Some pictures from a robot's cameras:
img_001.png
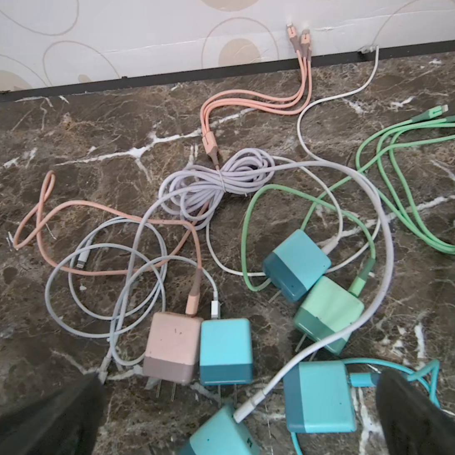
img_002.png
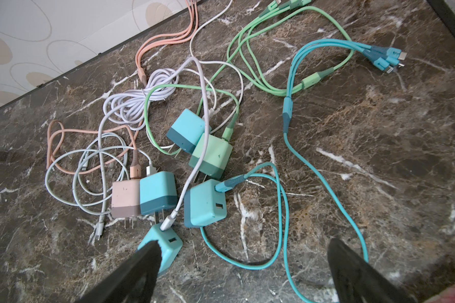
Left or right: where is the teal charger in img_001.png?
Right.
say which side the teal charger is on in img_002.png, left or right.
Left.
